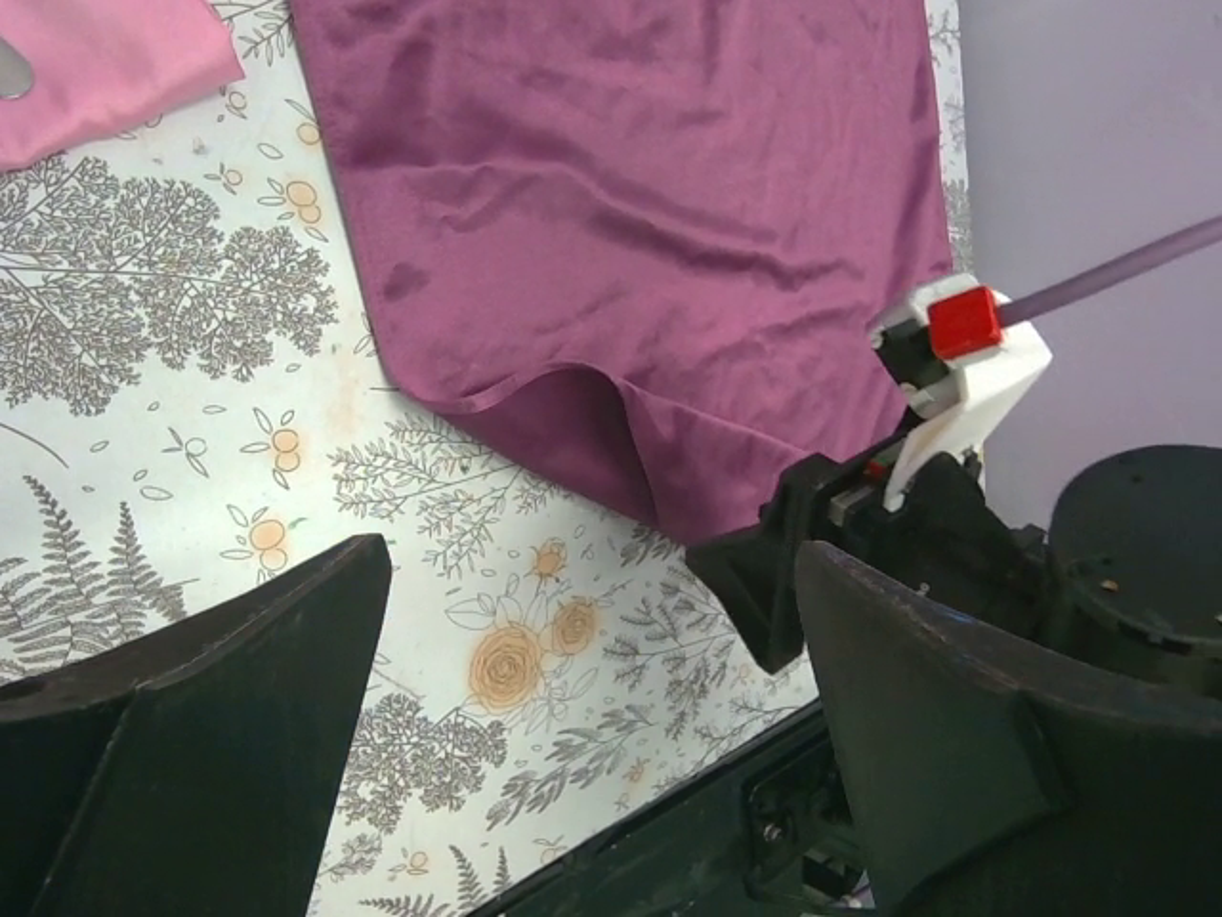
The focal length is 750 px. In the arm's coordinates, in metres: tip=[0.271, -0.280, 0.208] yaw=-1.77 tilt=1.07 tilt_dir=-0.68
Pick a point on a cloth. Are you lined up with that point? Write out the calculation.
Cloth: at (638, 220)
Where the gripper would land if lowered straight down: (285, 516)
Gap right in the image ~ 0.173 m
Gap up in the image ~ 0.151 m
Image right, in the arm's axes = (cos(yaw), sin(yaw)) = (cos(-1.77), sin(-1.77)) = (-0.198, -0.980)
Image up, in the arm's axes = (-sin(yaw), cos(yaw)) = (0.980, -0.198)
Move = gap right * image right + gap up * image up = 0.173 * (-0.198, -0.980) + 0.151 * (0.980, -0.198) = (0.114, -0.199) m
Target = tip + move = (0.271, -0.280) + (0.114, -0.199) = (0.385, -0.479) m
Length of the move = sqrt(0.114**2 + (-0.199)**2) = 0.229 m
Lined up (within 0.02 m)? 0.229 >= 0.02, so no
